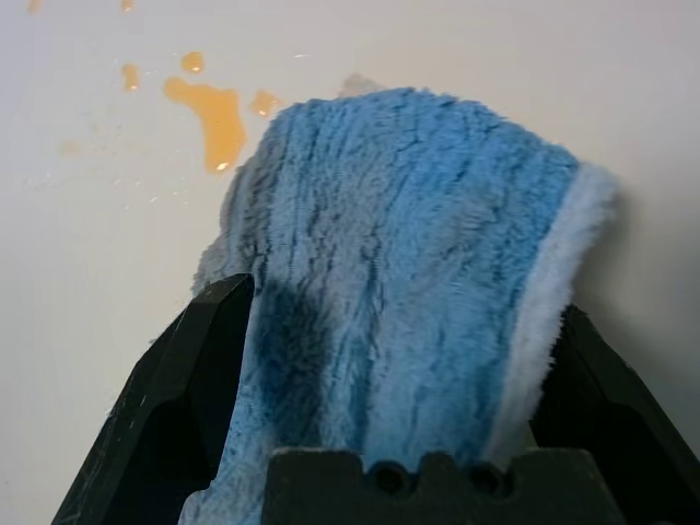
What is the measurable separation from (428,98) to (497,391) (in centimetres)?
7.3

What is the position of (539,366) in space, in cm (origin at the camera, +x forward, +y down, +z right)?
(9.2, 2.3, 4.2)

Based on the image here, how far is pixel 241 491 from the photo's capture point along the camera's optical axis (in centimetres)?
11.8

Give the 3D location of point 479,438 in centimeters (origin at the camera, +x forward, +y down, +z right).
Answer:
(9.6, 3.9, 3.0)

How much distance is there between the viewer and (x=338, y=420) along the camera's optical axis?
0.108 metres

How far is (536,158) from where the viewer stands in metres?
0.100

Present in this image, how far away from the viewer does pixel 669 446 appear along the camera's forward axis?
68 mm

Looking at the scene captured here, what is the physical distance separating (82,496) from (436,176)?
0.091 m

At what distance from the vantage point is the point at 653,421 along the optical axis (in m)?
0.072

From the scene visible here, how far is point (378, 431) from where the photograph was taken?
0.338 ft

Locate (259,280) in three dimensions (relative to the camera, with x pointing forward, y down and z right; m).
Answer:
(0.119, 0.005, -0.023)

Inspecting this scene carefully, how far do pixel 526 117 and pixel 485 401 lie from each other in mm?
81

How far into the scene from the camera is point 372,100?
11.4 cm

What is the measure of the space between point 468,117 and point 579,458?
0.257 ft

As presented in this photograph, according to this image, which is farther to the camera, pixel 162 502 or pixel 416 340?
pixel 416 340

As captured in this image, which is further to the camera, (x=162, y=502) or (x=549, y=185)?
(x=549, y=185)

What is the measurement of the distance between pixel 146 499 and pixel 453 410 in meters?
0.064

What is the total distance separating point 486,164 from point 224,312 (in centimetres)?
7.0

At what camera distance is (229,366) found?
99 millimetres

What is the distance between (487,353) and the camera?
96 mm
